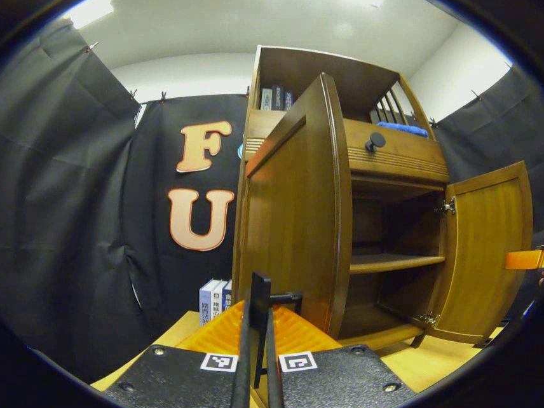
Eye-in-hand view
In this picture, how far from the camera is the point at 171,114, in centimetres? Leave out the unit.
99.2
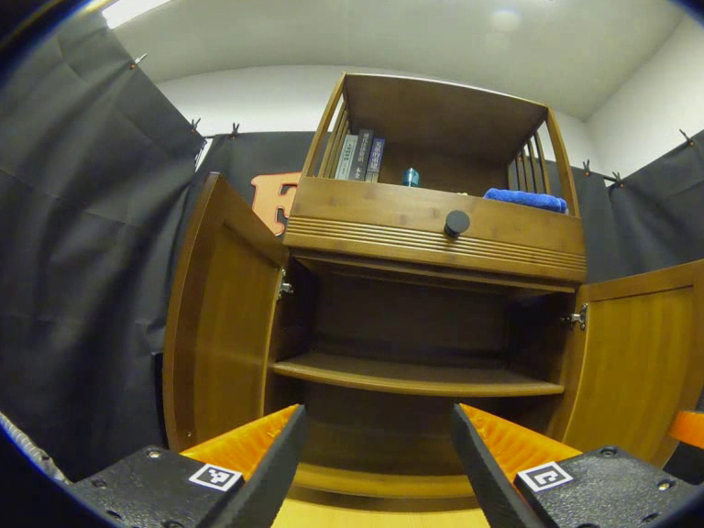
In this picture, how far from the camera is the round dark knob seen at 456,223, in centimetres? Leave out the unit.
44.7
